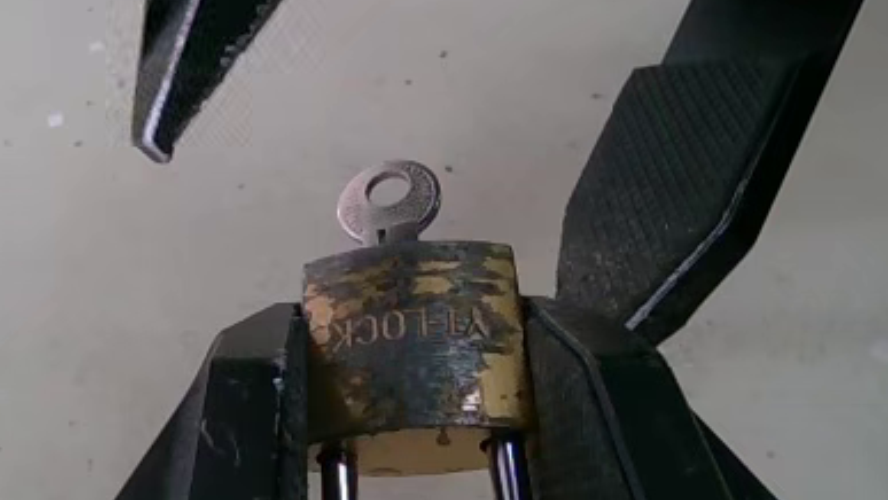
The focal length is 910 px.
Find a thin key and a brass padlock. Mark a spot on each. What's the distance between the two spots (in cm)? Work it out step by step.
Thin key: pixel (375, 221), depth ≈ 10.4 cm
Brass padlock: pixel (421, 372), depth ≈ 8.9 cm
Difference in the image plane ≈ 1.6 cm
Depth difference = 10.4 − 8.9 = 1.5 cm
Total distance = √(difference in the image plane² + depth difference²) = √(1.6² + 1.5²) = 2.2 cm
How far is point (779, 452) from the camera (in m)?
0.160
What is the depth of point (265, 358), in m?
0.082
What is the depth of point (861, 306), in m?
0.177
